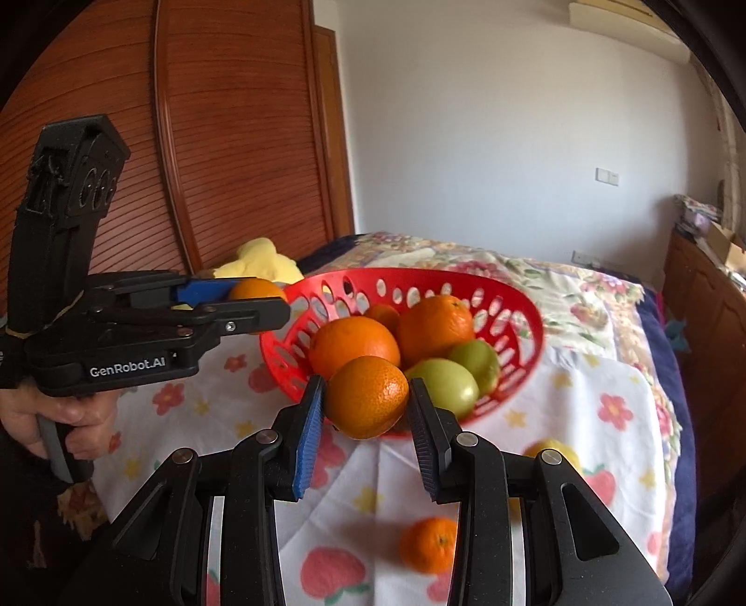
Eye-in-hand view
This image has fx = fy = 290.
the small orange at (366, 394)–the smooth round green fruit at (452, 386) distance	9 centimetres
measured depth of the wooden wardrobe at (210, 95)	63 centimetres
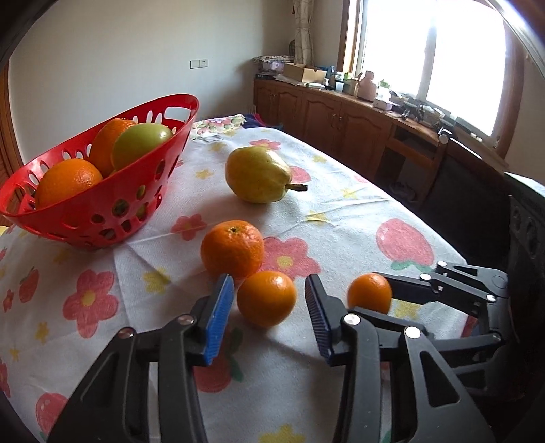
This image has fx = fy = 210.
the yellow pear at (258, 176)–the large orange at (233, 248) distance	8 centimetres
measured depth of the yellow pear at (258, 176)	19 centimetres
